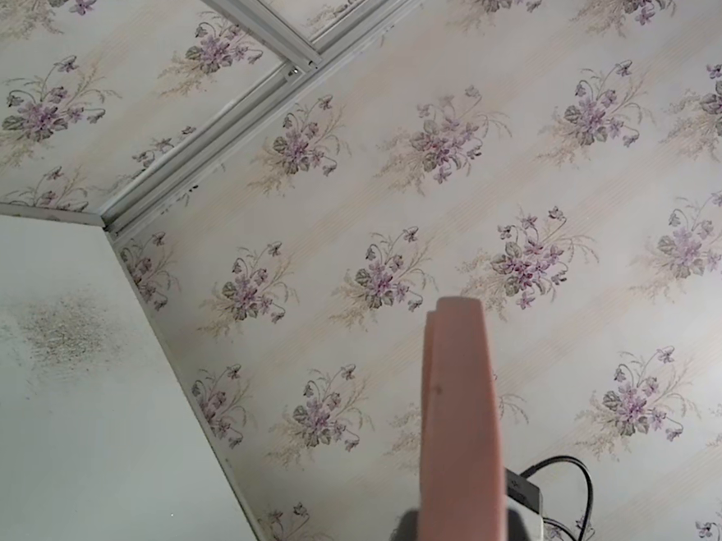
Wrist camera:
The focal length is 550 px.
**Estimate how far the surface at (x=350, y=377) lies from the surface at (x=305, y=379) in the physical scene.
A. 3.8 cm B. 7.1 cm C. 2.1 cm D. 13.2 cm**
B

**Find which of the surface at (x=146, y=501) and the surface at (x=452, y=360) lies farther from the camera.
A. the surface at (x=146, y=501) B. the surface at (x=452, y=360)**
A

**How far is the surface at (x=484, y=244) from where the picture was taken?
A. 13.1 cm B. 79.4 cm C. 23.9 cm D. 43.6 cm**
B

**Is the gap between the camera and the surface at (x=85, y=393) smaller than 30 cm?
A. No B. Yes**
A

